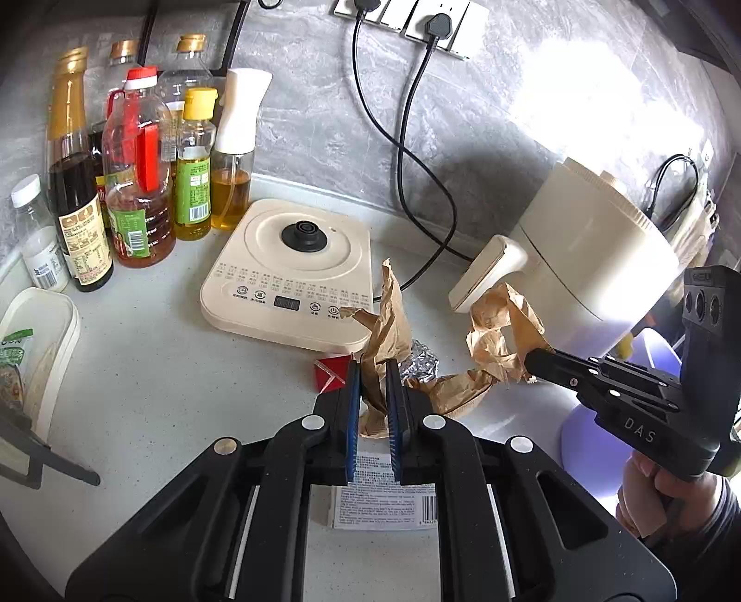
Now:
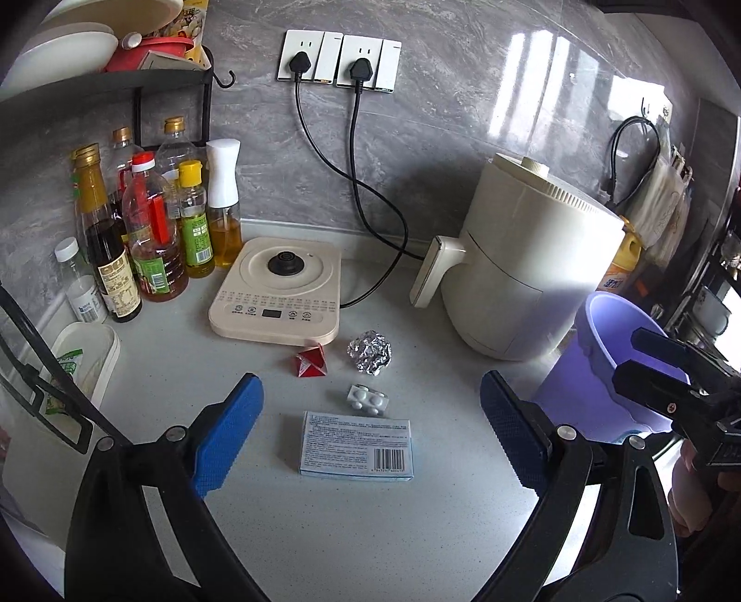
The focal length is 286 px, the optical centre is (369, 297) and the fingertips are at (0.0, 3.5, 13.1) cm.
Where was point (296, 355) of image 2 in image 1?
[316, 363]
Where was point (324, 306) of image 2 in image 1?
[355, 300]
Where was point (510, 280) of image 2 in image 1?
[574, 302]
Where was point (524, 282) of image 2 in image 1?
[588, 307]
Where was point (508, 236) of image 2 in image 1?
[583, 253]
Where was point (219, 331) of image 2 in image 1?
[214, 320]
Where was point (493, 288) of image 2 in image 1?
[551, 307]
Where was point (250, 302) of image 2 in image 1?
[257, 283]
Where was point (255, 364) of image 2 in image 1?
[261, 372]
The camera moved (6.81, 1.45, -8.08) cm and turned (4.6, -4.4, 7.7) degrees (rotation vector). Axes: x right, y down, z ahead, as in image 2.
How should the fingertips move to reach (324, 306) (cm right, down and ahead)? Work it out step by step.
In image 1: (355, 300)
Lens distortion: small
With the camera's turn undone = (355, 300) rotated by (-4.6, 4.4, -7.7) degrees = (379, 323)
Parallax in x = 379 - 324 = 55 px
Pixels from centre = 379 - 369 = 10 px
Depth = (focal length · move right - pixels from centre · move ahead) / parallax = (286 · 6.81 - 10 · (-8.08)) / 55 = (1947.66 - (-80.8)) / 55 = 2028.46 / 55 = 36.9 cm
Right of the camera = (x - centre x) · depth / focal length = (324 - 369) · 36.9 / 286 = -5.8 cm
Down from the camera = (y - centre y) · depth / focal length = (306 - 297) · 36.9 / 286 = 1.2 cm
From the fingertips = (right, down, depth) - fingertips = (-5.8, 1.2, 36.9) - (0.0, 3.5, 13.1) = (-5.8, -2.3, 23.8) cm
Between the fingers? no
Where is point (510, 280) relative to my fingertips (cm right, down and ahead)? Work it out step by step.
In image 1: (574, 302)
Lens distortion: too large to triangulate
Depth ≈ 30.6 cm
Right of the camera ≈ 16.6 cm
Down from the camera ≈ -1.9 cm
From the fingertips = (right, down, depth) - fingertips = (16.6, -1.9, 30.6) - (0.0, 3.5, 13.1) = (16.6, -5.4, 17.5) cm
Between the fingers? no
